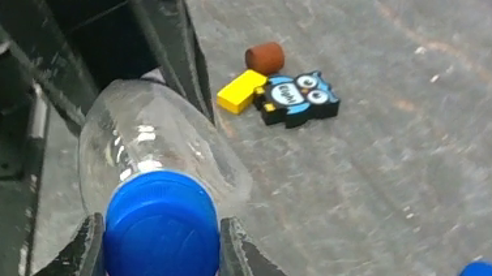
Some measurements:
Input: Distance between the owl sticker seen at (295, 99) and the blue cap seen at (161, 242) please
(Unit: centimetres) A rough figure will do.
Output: 40 cm
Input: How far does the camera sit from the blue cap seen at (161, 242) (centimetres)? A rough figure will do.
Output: 13 cm
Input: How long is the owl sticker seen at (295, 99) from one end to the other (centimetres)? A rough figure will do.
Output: 7 cm
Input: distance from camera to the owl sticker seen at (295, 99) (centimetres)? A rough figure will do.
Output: 51 cm
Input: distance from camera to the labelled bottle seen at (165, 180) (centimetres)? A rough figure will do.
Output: 14 cm
